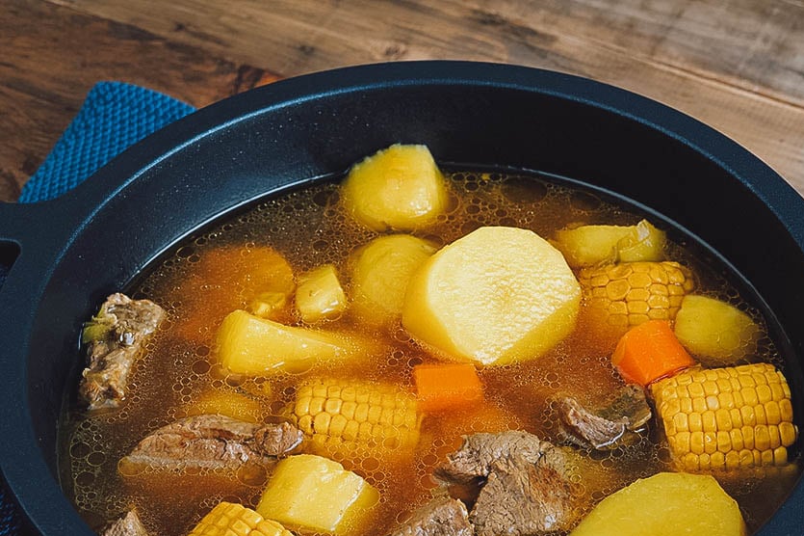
- Please tell me how long the beef chunk at (x=212, y=445) is.
- 6.0 cm.
- The yuca piece at (x=493, y=299) less wide than 4 cm? (yes/no)
- No.
- teleop here, will the orange carrot piece at (x=649, y=353) fit between the pads at 1 cm open? (yes/no)
- No.
